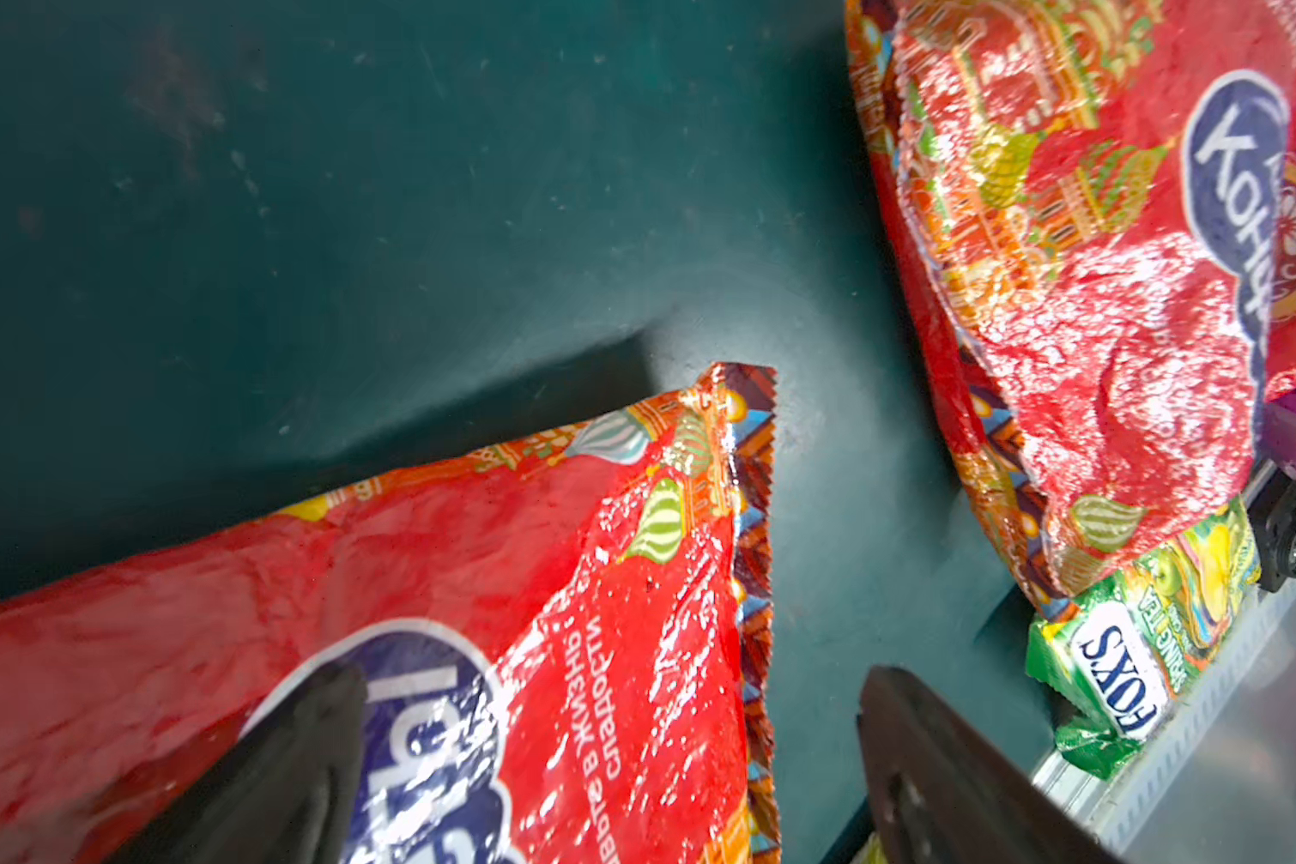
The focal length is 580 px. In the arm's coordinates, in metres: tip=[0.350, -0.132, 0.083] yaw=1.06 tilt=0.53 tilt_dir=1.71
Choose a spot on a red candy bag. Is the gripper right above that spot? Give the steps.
Red candy bag: at (539, 586)
Spot straight below the gripper: (556, 612)
Offset right in the picture: about -0.003 m
Offset up in the picture: about 0.005 m
Picture right, in the arm's axes = (cos(yaw), sin(yaw)) = (cos(1.06), sin(1.06)) = (0.489, 0.872)
Picture up, in the arm's axes = (-sin(yaw), cos(yaw)) = (-0.872, 0.489)
Move = offset right * picture right + offset up * picture up = -0.003 * (0.489, 0.872) + 0.005 * (-0.872, 0.489) = (-0.006, 0.000) m
New position = tip + move = (0.350, -0.132) + (-0.006, 0.000) = (0.344, -0.132) m
Distance to move = sqrt((-0.006)^2 + 0.000^2) = 0.006 m
Lined up (within 0.02 m)? 0.006 < 0.02, so yes
